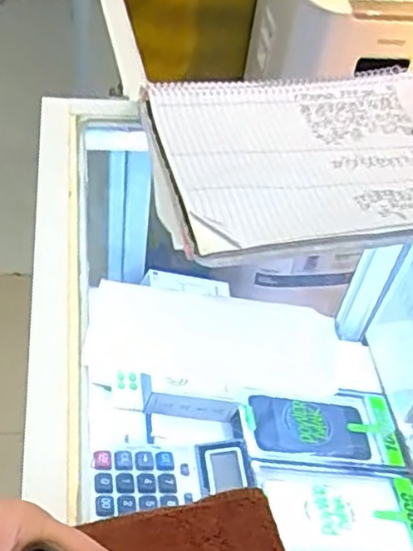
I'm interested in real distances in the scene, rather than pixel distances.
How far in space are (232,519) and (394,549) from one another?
1.241 ft

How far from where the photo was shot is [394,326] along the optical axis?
92.1 cm

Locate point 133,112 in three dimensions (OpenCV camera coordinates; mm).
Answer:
(-70, -142, 656)

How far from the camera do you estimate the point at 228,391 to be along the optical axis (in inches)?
27.05

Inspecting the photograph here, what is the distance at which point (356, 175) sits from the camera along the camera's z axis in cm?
57.8

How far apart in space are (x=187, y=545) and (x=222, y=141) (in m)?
0.356

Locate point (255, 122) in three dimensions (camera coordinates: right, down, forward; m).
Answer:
(0.040, -0.124, 0.619)

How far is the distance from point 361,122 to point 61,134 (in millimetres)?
267

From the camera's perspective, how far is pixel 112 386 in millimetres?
688

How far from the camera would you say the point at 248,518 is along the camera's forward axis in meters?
0.337

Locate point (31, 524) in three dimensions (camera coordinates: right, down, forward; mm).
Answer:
(-74, 105, 256)

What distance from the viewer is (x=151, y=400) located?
675 millimetres

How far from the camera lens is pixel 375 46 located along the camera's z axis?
130.7 cm

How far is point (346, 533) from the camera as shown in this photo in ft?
2.066

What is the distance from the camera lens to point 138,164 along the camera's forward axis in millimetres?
685

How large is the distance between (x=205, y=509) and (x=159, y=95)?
380 millimetres
